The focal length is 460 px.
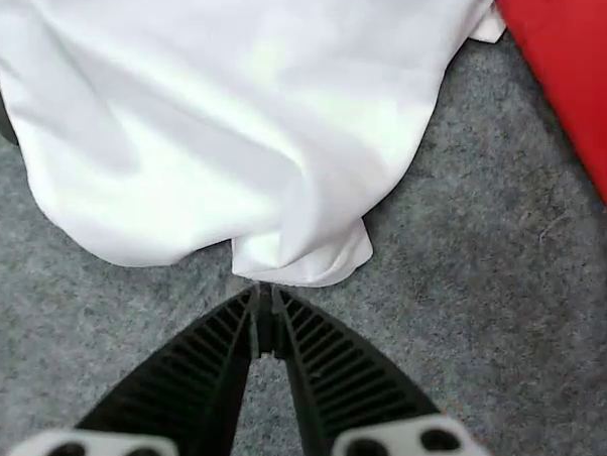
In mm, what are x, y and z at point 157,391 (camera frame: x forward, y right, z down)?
(89, -28, 32)

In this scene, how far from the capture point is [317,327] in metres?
0.11

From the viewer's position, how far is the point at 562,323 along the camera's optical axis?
0.24 meters

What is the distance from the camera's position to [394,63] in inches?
7.15

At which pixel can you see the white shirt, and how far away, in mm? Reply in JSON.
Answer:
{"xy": [231, 118], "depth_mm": 161}

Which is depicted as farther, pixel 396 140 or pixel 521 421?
pixel 521 421

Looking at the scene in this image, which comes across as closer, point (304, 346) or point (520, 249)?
point (304, 346)

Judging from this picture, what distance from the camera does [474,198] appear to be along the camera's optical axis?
22.5 cm

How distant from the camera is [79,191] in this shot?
0.17 meters

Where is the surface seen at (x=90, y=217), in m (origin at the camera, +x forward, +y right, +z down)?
(0.173, -0.081, -0.004)

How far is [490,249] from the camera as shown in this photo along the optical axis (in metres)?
0.23

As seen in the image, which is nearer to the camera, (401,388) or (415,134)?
(401,388)

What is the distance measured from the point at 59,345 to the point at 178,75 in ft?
0.47

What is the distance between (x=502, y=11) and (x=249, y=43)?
0.12 metres

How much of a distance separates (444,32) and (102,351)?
0.684 ft

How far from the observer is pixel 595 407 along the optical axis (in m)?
0.24

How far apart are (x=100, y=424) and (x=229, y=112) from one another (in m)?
0.11

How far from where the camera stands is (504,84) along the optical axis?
0.22 m
